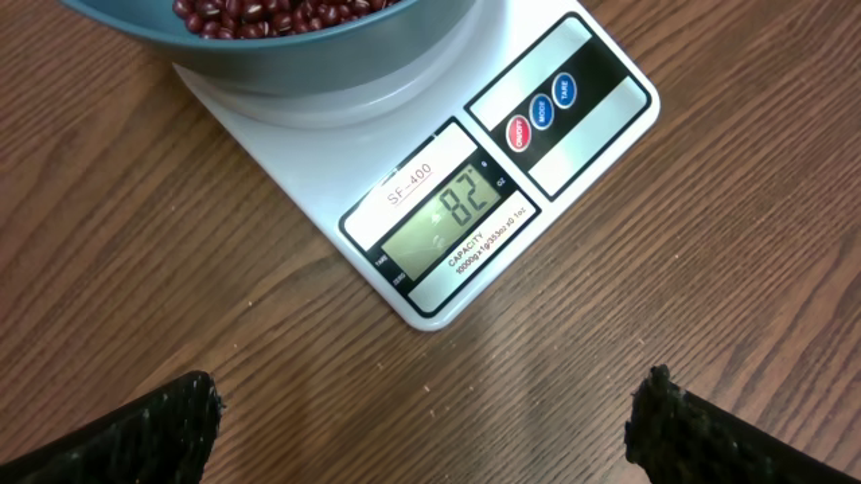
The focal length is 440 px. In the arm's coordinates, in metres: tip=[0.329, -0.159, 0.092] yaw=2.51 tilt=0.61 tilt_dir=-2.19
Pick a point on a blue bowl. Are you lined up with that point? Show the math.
Blue bowl: at (324, 61)
Going straight down, the gripper lands at: (431, 355)
Offset right in the image ≈ -0.030 m
Offset up in the image ≈ 0.086 m
Image right, in the arm's axes = (cos(yaw), sin(yaw)) = (cos(2.51), sin(2.51)) = (-0.807, 0.590)
Image up, in the arm's axes = (-sin(yaw), cos(yaw)) = (-0.590, -0.807)
Move = offset right × image right + offset up × image up = -0.030 × (-0.807, 0.590) + 0.086 × (-0.590, -0.807) = (-0.027, -0.087) m
Goal = tip + move = (0.329, -0.159) + (-0.027, -0.087) = (0.302, -0.246) m
Distance to move = √((-0.027)² + (-0.087)²) = 0.091 m
Lined up (within 0.02 m)? 0.091 ≥ 0.02, so no
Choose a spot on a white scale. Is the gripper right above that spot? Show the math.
White scale: at (432, 162)
Going straight down, the gripper lands at: (431, 355)
Offset right in the image ≈ 0.000 m
Offset up in the image ≈ 0.080 m
Image right, in the arm's axes = (cos(yaw), sin(yaw)) = (cos(2.51), sin(2.51)) = (-0.807, 0.590)
Image up, in the arm's axes = (-sin(yaw), cos(yaw)) = (-0.590, -0.807)
Move = offset right × image right + offset up × image up = 0.000 × (-0.807, 0.590) + 0.080 × (-0.590, -0.807) = (-0.047, -0.065) m
Goal = tip + move = (0.329, -0.159) + (-0.047, -0.065) = (0.282, -0.224) m
Distance to move = √((-0.047)² + (-0.065)²) = 0.080 m
Lined up (within 0.02 m)? 0.080 ≥ 0.02, so no
